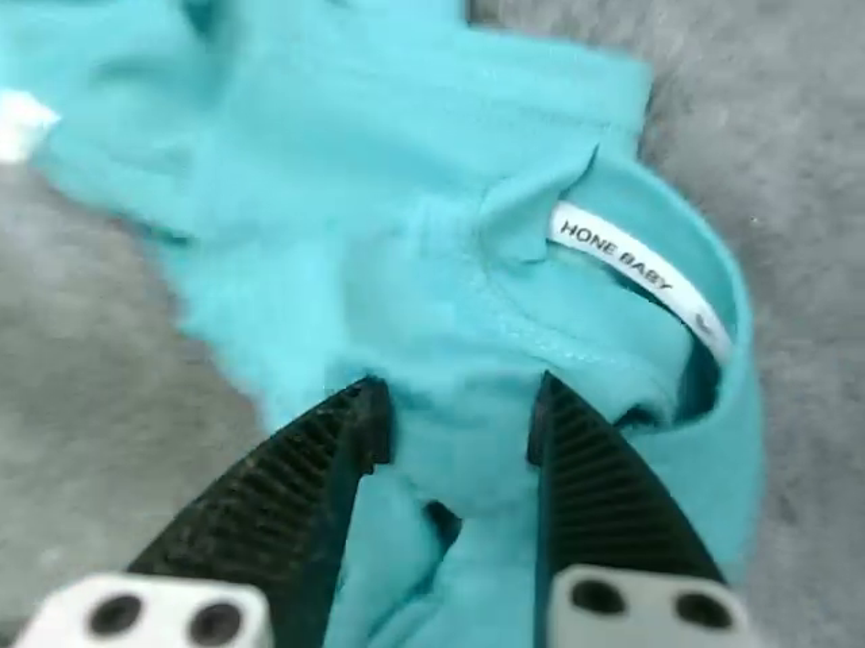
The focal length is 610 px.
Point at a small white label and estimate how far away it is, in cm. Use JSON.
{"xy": [29, 120], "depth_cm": 16.6}
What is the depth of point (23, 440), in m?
0.19
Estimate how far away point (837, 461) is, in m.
0.16
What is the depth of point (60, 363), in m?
0.18
